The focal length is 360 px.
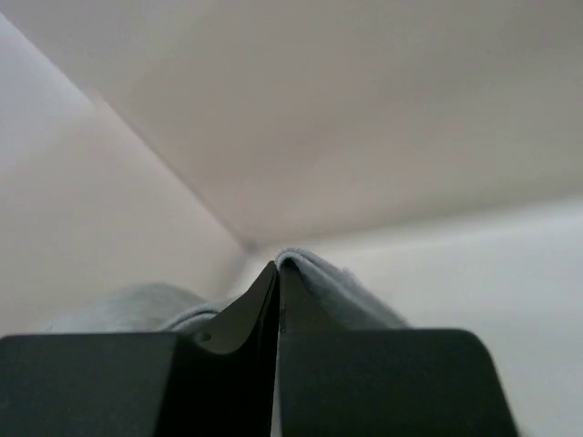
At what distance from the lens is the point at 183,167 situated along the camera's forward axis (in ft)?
2.831

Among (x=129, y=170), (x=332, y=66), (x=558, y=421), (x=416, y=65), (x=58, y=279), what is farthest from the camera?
(x=129, y=170)

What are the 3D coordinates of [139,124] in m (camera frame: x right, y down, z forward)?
(-0.344, -0.219, 0.799)

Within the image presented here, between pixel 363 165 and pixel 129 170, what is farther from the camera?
pixel 129 170

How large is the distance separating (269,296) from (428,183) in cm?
56.9

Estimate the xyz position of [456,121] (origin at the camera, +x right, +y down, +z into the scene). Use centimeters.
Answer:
(23.7, -14.5, 51.6)

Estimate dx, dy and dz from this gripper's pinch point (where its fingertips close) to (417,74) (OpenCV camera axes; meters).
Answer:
(0.176, -0.222, 0.340)

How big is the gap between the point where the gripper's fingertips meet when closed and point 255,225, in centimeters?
78.0

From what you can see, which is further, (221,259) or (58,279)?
(221,259)

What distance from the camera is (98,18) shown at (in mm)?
625

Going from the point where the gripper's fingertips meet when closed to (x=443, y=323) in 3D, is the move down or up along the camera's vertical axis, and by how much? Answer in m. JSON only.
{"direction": "down", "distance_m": 0.142}

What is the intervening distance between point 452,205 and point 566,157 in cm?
18.0

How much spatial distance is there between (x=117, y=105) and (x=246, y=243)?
46.3 cm

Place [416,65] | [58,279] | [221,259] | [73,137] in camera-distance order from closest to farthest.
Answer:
[416,65]
[58,279]
[73,137]
[221,259]

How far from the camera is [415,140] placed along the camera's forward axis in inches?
22.26

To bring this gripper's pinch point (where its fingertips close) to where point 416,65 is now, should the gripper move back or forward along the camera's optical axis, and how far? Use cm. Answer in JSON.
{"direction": "forward", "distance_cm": 33.2}

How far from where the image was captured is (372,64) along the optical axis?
0.504 meters

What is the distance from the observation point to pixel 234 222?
3.127ft

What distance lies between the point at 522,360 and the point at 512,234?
0.758 ft

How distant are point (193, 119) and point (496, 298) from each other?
24.91 inches

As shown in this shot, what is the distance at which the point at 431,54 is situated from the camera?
465 millimetres

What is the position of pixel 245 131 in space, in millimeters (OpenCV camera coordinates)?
(-92, -175, 693)

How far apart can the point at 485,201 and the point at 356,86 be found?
0.289 meters

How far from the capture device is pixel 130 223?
835 millimetres

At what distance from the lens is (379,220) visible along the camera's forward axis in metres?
0.731

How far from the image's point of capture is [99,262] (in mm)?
776

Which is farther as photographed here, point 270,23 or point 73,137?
point 73,137
